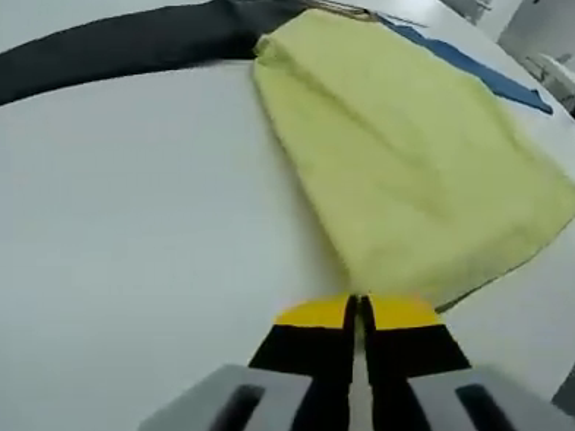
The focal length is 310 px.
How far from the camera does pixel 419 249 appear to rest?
6.69 inches

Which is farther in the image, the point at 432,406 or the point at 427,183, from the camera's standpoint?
the point at 427,183

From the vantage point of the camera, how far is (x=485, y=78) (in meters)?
0.406

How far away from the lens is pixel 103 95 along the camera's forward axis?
192mm

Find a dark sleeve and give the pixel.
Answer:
(92, 56)

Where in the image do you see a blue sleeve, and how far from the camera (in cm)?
(495,73), 45.0 cm

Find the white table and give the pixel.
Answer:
[92, 231]

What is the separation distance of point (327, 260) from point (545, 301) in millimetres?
182

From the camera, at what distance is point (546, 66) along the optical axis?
1.476 metres

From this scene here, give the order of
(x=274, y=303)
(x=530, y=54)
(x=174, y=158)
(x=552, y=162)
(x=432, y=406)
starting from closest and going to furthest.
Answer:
(x=432, y=406) < (x=274, y=303) < (x=174, y=158) < (x=552, y=162) < (x=530, y=54)

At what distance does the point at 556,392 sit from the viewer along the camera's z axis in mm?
128

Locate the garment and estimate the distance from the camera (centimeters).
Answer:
(400, 136), 23.0 centimeters

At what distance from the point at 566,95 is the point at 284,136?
2487mm

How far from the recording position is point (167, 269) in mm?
141

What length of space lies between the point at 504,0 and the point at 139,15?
458.0cm

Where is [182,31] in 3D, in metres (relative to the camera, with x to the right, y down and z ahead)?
(-0.112, -0.169, 0.248)

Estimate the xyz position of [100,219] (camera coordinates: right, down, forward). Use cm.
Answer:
(-10.2, 0.7, 14.4)

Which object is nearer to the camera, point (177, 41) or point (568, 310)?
point (568, 310)

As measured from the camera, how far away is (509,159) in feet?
0.875

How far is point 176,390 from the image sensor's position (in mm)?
111

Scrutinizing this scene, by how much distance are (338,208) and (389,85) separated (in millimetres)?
181
